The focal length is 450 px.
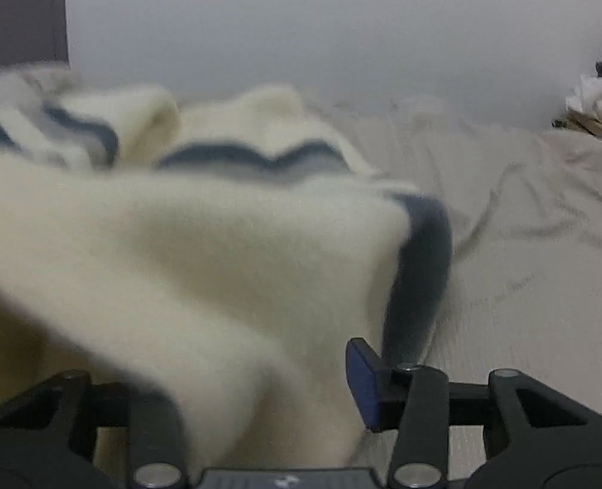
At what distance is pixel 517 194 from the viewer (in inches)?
18.29

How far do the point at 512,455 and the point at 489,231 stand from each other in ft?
1.197

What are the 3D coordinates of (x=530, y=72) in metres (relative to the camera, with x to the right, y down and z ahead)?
(0.635, -0.476, 1.066)

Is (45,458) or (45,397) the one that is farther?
(45,397)

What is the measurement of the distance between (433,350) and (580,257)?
220mm

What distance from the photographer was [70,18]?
4.523 ft

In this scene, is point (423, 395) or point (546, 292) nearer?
point (423, 395)

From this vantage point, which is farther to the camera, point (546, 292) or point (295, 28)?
point (295, 28)

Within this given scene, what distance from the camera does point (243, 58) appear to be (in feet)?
4.220

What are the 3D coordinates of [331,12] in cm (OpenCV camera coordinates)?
(9.0, -65.3, 115.1)

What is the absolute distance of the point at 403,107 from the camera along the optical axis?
732mm

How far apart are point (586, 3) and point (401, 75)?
59.5 cm

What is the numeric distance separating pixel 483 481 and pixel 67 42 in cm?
183.7

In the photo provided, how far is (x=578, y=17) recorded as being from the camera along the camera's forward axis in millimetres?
944

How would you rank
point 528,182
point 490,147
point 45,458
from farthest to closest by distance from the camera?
point 490,147
point 528,182
point 45,458

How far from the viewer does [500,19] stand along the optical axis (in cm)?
102.3

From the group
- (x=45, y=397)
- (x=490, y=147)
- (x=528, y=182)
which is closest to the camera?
(x=45, y=397)

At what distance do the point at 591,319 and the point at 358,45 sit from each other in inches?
42.28

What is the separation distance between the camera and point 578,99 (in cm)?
98.8

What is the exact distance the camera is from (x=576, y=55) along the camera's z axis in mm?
998

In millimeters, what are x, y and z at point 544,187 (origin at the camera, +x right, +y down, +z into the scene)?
(293, -70, 484)

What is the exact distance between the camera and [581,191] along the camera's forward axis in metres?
0.485

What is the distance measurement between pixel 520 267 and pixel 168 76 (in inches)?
52.63
